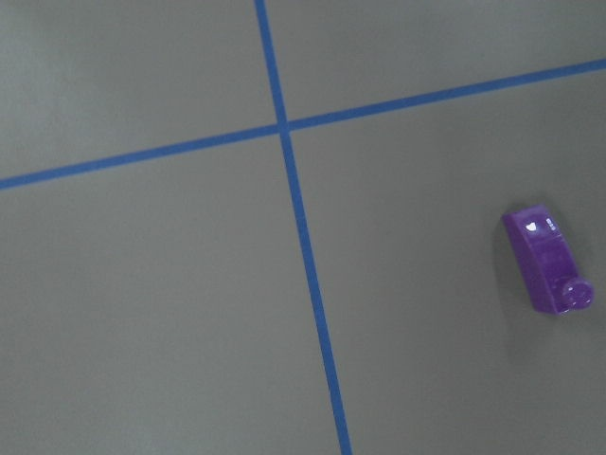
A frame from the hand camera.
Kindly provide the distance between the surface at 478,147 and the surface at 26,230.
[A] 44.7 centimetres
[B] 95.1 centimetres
[A]
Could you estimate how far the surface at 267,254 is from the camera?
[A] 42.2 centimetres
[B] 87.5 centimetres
[A]
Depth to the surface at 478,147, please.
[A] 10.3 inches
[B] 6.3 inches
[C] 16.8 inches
[C]
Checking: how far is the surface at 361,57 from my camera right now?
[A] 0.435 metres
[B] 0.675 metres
[A]
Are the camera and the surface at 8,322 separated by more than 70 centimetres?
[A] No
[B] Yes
[A]
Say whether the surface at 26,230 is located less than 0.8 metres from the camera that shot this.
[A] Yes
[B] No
[A]
